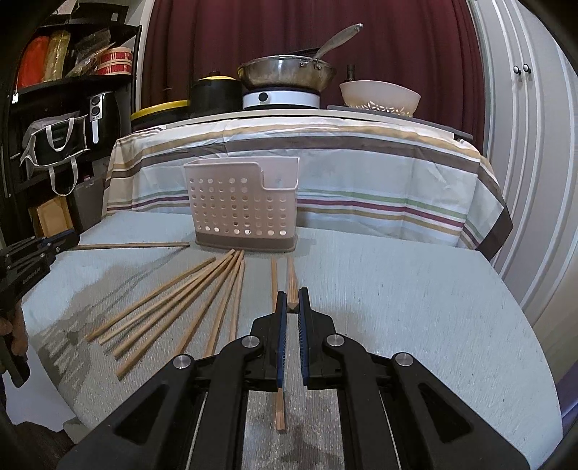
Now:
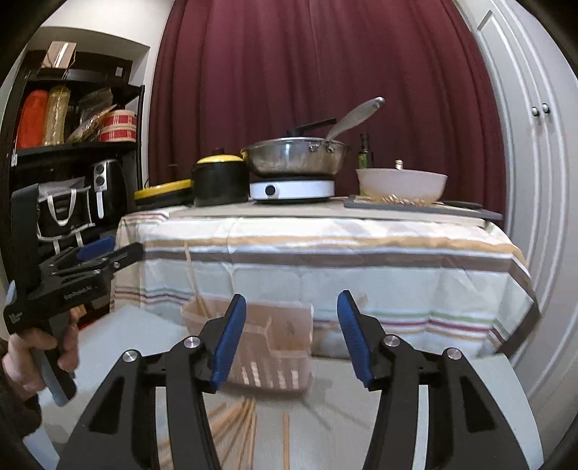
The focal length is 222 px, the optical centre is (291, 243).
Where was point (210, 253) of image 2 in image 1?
[206, 145]
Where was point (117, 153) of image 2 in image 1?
[113, 87]
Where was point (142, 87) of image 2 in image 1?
[139, 27]
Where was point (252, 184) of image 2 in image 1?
[245, 96]
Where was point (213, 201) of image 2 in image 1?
[208, 113]
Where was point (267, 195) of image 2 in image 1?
[260, 101]
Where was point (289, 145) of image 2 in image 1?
[281, 61]
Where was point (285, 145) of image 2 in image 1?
[278, 61]
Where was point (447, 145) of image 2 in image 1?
[429, 85]
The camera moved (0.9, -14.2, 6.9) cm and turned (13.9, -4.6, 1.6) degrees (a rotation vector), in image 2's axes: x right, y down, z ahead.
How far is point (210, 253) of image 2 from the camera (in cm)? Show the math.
Same point in image 1: (206, 145)
Lens distortion: too large to triangulate
Depth by eye ≈ 50.6 cm
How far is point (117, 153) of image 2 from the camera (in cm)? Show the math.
Same point in image 1: (113, 87)
Lens distortion: too large to triangulate
Depth by eye ≈ 84.5 cm
